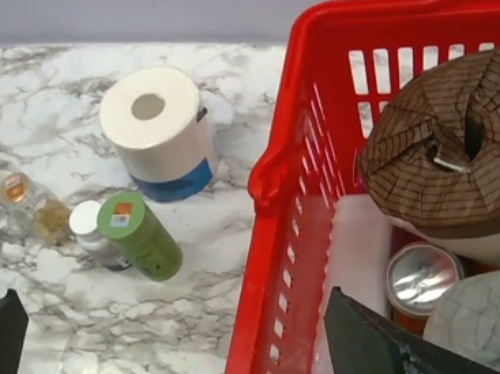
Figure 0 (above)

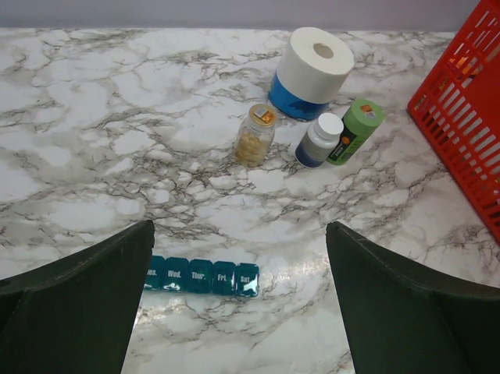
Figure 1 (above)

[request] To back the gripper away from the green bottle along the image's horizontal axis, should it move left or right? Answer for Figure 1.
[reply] Left.
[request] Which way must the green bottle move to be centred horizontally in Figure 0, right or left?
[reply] Right.
